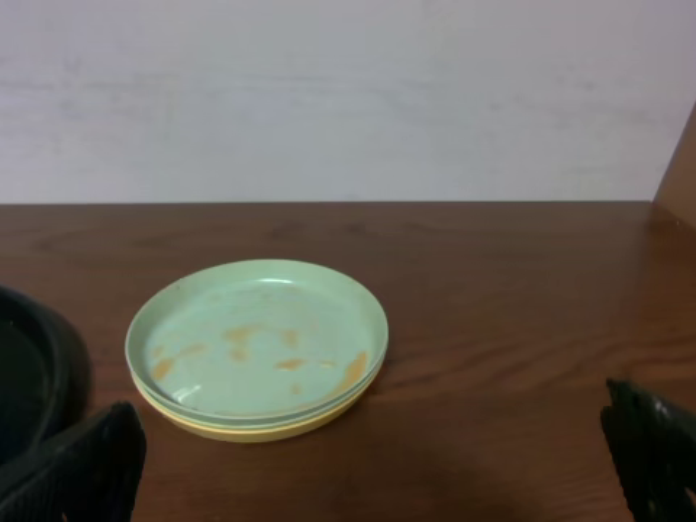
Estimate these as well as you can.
Query: Range to the mint-green plate @ 257,337? (Unit: centimeters) Roughly is fine. Don't use digits.
Result: Thirty-six centimetres
Query: Range to the point at 563,34? (Unit: centimeters) Roughly is fine. Don't use digits.
Result: Fifty-five centimetres
Query: Range to the pale yellow plate @ 244,435? (Unit: centimeters) Roughly is fine. Don't use digits.
Result: Twenty-eight centimetres
Query: Range to the point at 68,329? (Unit: centimeters) Roughly is fine. Don't use digits.
Result: Thirty-eight centimetres
Query: Range to the point at 84,212? (Unit: centimeters) Roughly is fine. Don't use digits.
Result: Fifty-six centimetres
Query: Range to the point at 137,67? (Unit: centimeters) Roughly is fine. Don't use digits.
Result: Fifty-one centimetres
Query: Say how far the mint-green plate @ 257,337 is from the pale yellow plate @ 244,435. (Unit: centimeters) Roughly is fine. Don't use digits.
Result: Nine centimetres
Query: The point at 137,67 and the point at 160,266: distance? (Unit: centimeters) Roughly is fine. Don't use digits.
Result: Twenty-three centimetres
